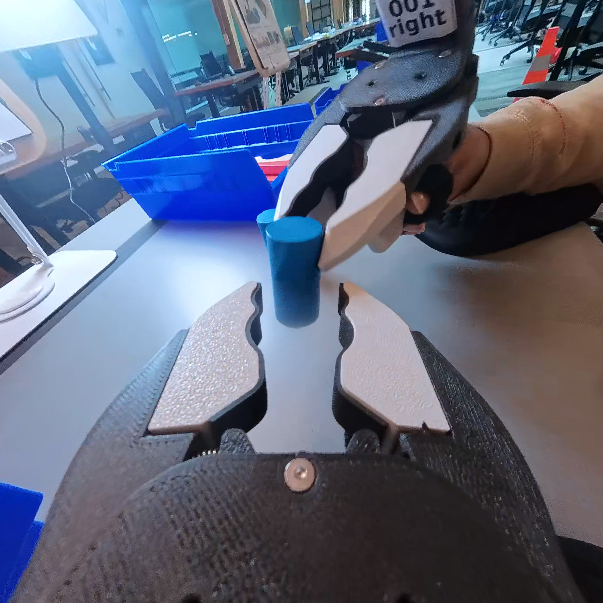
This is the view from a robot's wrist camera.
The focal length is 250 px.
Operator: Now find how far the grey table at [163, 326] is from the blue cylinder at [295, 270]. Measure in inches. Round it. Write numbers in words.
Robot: eight inches
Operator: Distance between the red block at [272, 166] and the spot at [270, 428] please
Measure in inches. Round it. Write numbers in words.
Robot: seventeen inches
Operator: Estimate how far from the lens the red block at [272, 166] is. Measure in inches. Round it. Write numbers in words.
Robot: eighteen inches
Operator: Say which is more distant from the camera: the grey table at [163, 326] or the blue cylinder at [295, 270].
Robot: the grey table
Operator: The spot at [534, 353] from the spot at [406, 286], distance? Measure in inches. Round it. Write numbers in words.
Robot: four inches
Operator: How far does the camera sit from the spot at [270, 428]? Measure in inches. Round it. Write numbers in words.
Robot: seven inches
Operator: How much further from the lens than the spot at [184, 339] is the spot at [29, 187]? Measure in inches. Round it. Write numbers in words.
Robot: fifty inches
